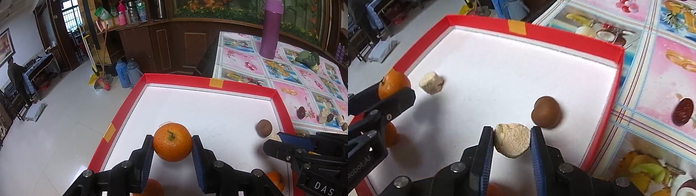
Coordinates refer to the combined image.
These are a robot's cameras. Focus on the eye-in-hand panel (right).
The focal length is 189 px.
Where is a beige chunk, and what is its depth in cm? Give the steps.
Location: (512, 141)
Opposite edges: (512, 123), (512, 158)
Size in the image = 158 − 123 = 35 px
Real size ≈ 2.3 cm
Depth = focal length × real size ÷ size in the image = 189 × 2.3 ÷ 35 = 12.4 cm
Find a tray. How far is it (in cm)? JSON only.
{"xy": [481, 23], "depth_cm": 25.1}
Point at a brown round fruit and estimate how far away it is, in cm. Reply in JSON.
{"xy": [546, 112], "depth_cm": 14.2}
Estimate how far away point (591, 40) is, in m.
0.169
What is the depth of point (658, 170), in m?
0.105
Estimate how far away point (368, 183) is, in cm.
15.2
